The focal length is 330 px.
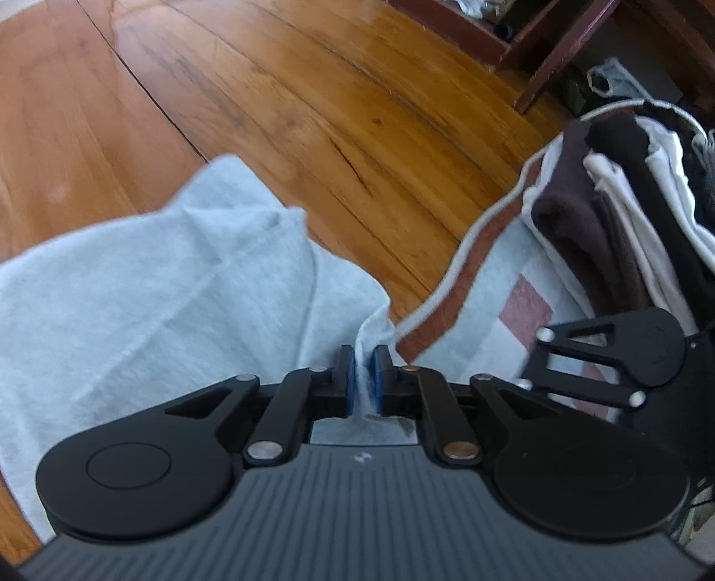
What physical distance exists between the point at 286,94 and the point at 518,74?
2.134 feet

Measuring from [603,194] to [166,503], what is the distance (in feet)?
1.054

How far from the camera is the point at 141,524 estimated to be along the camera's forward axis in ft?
0.121

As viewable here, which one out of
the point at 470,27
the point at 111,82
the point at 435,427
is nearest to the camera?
the point at 435,427

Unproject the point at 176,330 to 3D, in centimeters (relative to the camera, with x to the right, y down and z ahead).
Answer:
(-10.2, 2.3, 16.4)

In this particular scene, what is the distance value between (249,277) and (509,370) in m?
0.207

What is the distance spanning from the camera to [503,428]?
7.0 cm

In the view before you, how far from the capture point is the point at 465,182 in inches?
13.28

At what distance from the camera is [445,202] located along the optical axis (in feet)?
1.011

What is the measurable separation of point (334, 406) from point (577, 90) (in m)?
0.966

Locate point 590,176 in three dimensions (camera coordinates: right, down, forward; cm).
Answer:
(21.1, -10.3, 24.5)

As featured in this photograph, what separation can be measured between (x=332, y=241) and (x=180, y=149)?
0.148 meters

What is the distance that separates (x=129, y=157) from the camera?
0.205m

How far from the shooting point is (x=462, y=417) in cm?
7.6

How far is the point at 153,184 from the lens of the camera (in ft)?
0.671

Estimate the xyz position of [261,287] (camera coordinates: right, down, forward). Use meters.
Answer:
(-0.056, 0.000, 0.184)

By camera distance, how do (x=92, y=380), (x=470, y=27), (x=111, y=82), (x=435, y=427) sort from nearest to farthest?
1. (x=435, y=427)
2. (x=92, y=380)
3. (x=111, y=82)
4. (x=470, y=27)

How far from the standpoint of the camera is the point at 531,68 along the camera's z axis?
0.659 m

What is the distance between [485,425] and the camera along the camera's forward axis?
0.079 metres

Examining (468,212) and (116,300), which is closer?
(116,300)

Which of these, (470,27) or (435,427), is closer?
(435,427)

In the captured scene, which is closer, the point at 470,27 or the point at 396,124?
the point at 396,124

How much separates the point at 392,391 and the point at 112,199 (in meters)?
0.229
